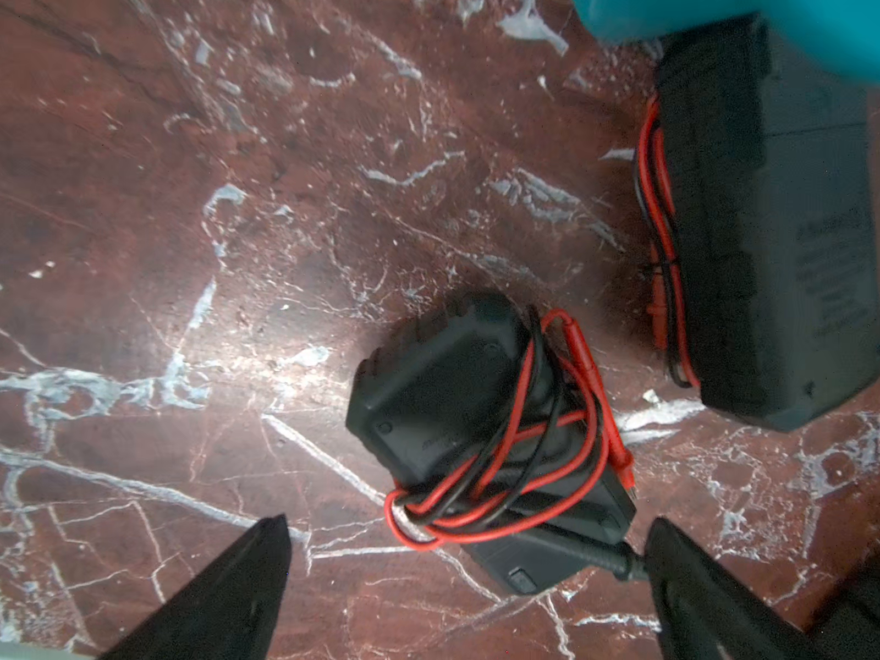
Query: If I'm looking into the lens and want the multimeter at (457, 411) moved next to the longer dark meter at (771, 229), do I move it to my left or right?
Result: left
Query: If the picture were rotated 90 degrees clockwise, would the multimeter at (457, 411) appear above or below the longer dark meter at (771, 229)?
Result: above
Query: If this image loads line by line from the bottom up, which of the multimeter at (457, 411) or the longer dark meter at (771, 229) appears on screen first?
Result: the multimeter
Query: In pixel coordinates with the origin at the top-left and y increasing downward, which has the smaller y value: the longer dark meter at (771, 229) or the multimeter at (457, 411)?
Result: the longer dark meter
